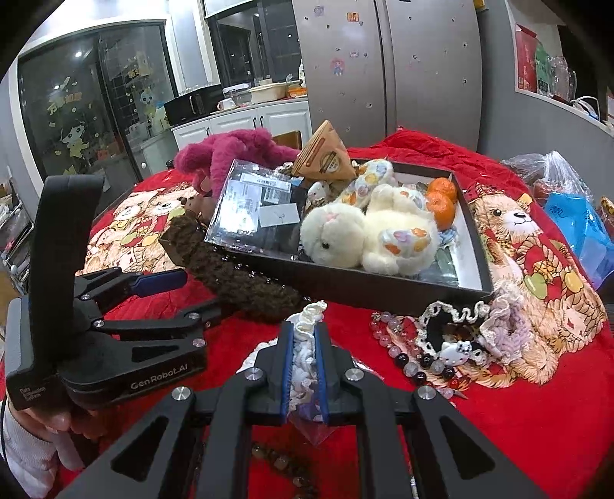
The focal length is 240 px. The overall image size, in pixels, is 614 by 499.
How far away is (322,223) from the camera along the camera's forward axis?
0.536 ft

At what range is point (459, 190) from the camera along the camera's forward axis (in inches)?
8.57

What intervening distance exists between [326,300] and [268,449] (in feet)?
0.38

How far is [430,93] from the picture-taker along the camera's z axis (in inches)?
29.78

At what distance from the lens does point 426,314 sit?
147 millimetres

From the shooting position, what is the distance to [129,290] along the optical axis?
0.15 metres

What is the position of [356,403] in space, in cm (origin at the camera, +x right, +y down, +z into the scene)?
(1.8, 4.5, 6.6)

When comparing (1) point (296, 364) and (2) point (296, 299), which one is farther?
(2) point (296, 299)

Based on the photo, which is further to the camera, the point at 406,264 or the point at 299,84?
the point at 299,84

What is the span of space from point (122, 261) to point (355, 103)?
3.738 feet

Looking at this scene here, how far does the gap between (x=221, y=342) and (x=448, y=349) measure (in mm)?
165

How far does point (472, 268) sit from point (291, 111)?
5.337ft

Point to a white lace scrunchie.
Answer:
(307, 346)

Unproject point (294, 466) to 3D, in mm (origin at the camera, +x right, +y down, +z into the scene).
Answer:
(-4, 113, 96)

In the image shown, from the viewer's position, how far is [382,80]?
0.80 meters

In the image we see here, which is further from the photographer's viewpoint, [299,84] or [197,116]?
[197,116]

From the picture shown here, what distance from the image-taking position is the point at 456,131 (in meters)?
0.84

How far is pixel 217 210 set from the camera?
0.17m
